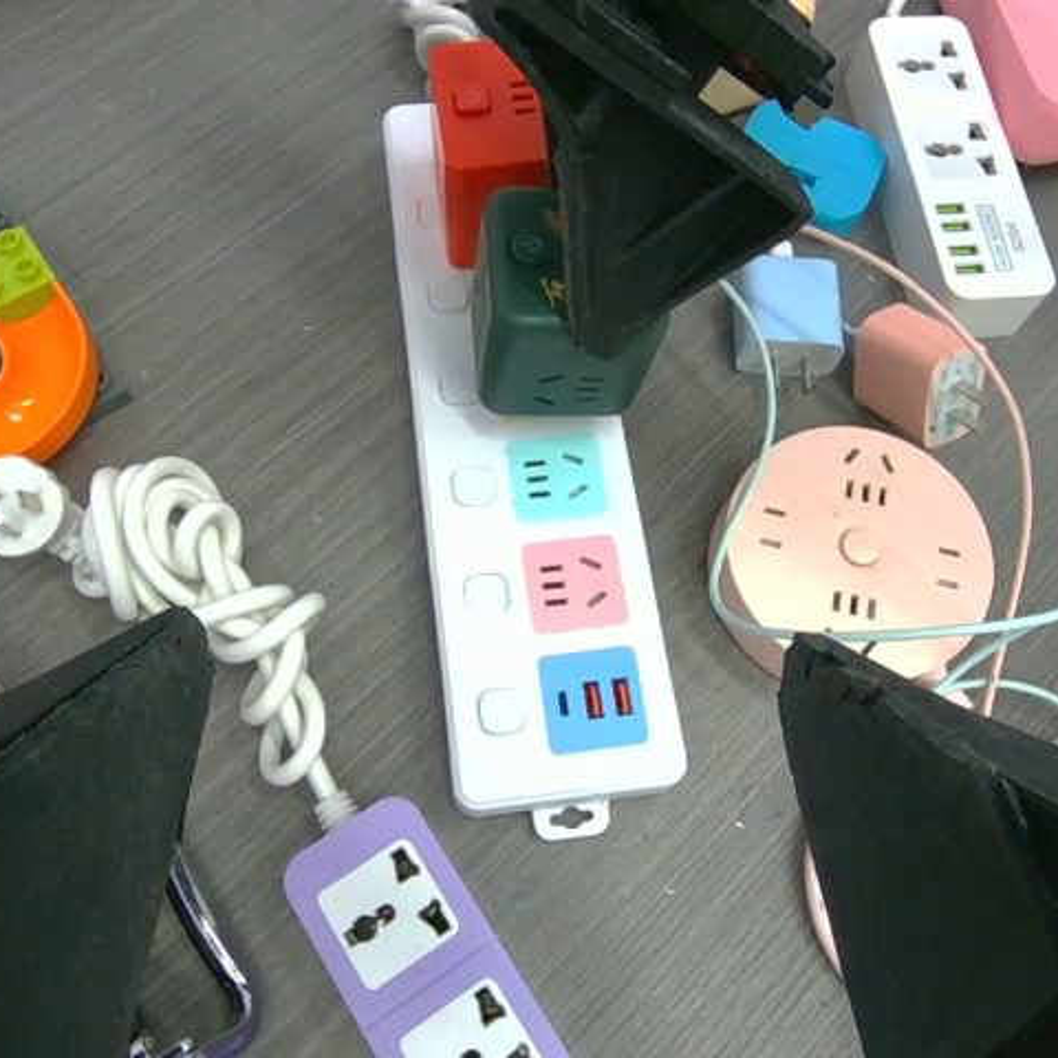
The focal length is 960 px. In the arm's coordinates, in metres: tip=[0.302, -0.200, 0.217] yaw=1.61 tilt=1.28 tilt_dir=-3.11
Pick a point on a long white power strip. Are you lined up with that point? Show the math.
Long white power strip: pixel (552, 638)
Going straight down, the gripper lands at: (492, 802)
Error right in the picture: about 0.020 m
Error up in the picture: about 0.056 m
Picture right, in the arm's axes = (cos(yaw), sin(yaw)) = (cos(1.61), sin(1.61)) = (-0.039, 0.999)
Picture up, in the arm's axes = (-sin(yaw), cos(yaw)) = (-0.999, -0.039)
Move = error right * picture right + error up * picture up = 0.020 * (-0.039, 0.999) + 0.056 * (-0.999, -0.039) = (-0.057, 0.018) m
New position = tip + move = (0.302, -0.200) + (-0.057, 0.018) = (0.245, -0.182) m
Distance to move = sqrt((-0.057)^2 + 0.018^2) = 0.060 m
Lined up (within 0.02 m)? 0.060 >= 0.02, so no
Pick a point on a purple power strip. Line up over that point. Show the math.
Purple power strip: pixel (375, 871)
Going straight down, the gripper lands at: (492, 802)
Error right in the picture: about -0.037 m
Error up in the picture: about -0.021 m
Picture right, in the arm's axes = (cos(yaw), sin(yaw)) = (cos(1.61), sin(1.61)) = (-0.039, 0.999)
Picture up, in the arm's axes = (-sin(yaw), cos(yaw)) = (-0.999, -0.039)
Move = error right * picture right + error up * picture up = -0.037 * (-0.039, 0.999) + (-0.021) * (-0.999, -0.039) = (0.022, -0.036) m
New position = tip + move = (0.302, -0.200) + (0.022, -0.036) = (0.324, -0.236) m
Distance to move = sqrt(0.022^2 + (-0.036)^2) = 0.042 m
Lined up before the move (within 0.02 m)? 0.042 >= 0.02, so no
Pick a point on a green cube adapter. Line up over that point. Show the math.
Green cube adapter: pixel (545, 375)
Going straight down, the gripper lands at: (492, 802)
Error right in the picture: about 0.016 m
Error up in the picture: about 0.128 m
Picture right, in the arm's axes = (cos(yaw), sin(yaw)) = (cos(1.61), sin(1.61)) = (-0.039, 0.999)
Picture up, in the arm's axes = (-sin(yaw), cos(yaw)) = (-0.999, -0.039)
Move = error right * picture right + error up * picture up = 0.016 * (-0.039, 0.999) + 0.128 * (-0.999, -0.039) = (-0.128, 0.011) m
New position = tip + move = (0.302, -0.200) + (-0.128, 0.011) = (0.174, -0.189) m
Distance to move = sqrt((-0.128)^2 + 0.011^2) = 0.128 m
Lined up before the move (within 0.02 m)? 0.128 >= 0.02, so no
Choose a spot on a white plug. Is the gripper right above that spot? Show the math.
White plug: pixel (18, 512)
Going straight down, the gripper lands at: (492, 802)
Error right in the picture: about -0.163 m
Error up in the picture: about 0.094 m
Picture right, in the arm's axes = (cos(yaw), sin(yaw)) = (cos(1.61), sin(1.61)) = (-0.039, 0.999)
Picture up, in the arm's axes = (-sin(yaw), cos(yaw)) = (-0.999, -0.039)
Move = error right * picture right + error up * picture up = -0.163 * (-0.039, 0.999) + 0.094 * (-0.999, -0.039) = (-0.088, -0.167) m
New position = tip + move = (0.302, -0.200) + (-0.088, -0.167) = (0.214, -0.367) m
Distance to move = sqrt((-0.088)^2 + (-0.167)^2) = 0.189 m
Lined up (within 0.02 m)? 0.189 >= 0.02, so no
